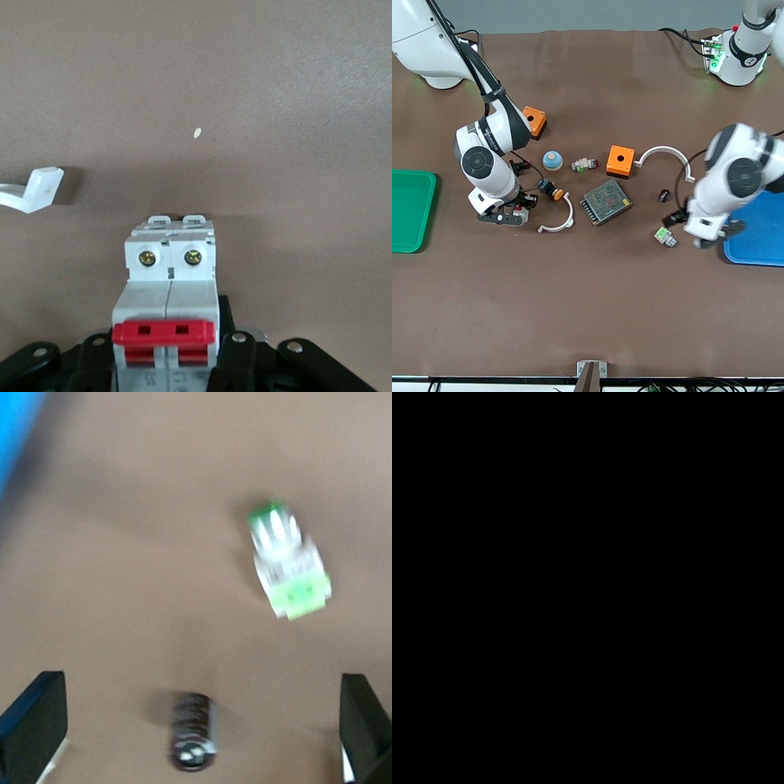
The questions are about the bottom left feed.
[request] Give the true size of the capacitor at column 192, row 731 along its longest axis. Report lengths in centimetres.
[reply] About 4.8 centimetres, I think.
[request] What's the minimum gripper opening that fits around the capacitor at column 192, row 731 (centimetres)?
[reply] I'd estimate 2.8 centimetres.
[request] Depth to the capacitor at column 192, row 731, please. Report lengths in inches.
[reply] The camera is 11.1 inches from the capacitor at column 192, row 731.
